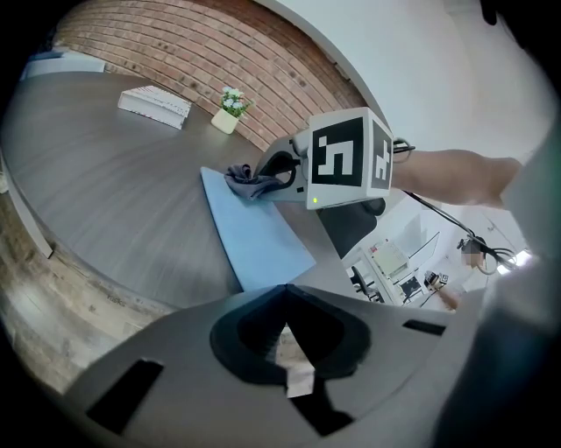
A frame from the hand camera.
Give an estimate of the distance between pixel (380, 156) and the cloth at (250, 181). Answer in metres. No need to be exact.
0.17 meters
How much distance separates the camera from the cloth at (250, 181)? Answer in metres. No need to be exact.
0.20 meters
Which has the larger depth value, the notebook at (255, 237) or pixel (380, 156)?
The notebook at (255, 237)
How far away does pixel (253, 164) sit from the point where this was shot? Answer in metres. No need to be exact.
0.43 meters
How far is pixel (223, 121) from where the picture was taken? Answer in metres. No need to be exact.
0.43 meters
